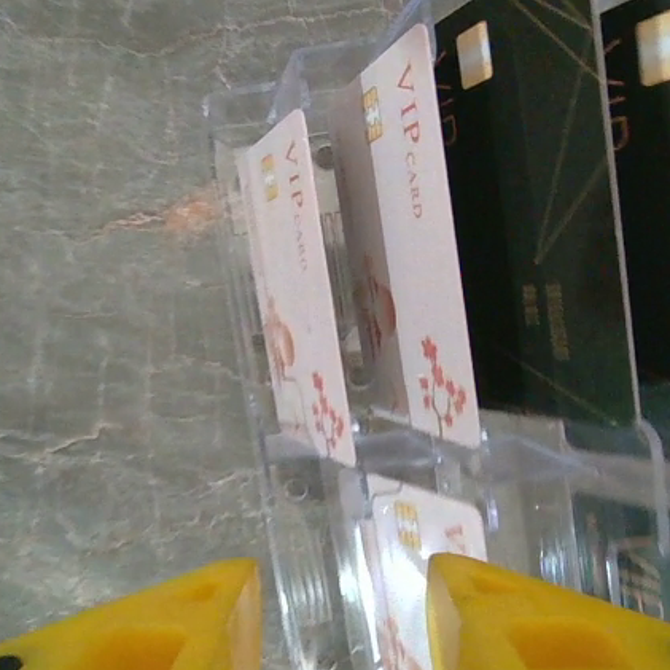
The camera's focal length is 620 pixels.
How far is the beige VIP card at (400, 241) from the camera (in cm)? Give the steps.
Real size ≈ 8.5 cm
Opposite edges: (377, 60), (425, 431)
Size in pixels = √((425 - 377)² + (431 - 60)²) = 374 px
Depth = focal length · real size / size in pixels = 620 · 8.5 / 374 = 14.1 cm
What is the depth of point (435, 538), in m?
0.148
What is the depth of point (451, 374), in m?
0.133
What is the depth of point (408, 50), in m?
0.126
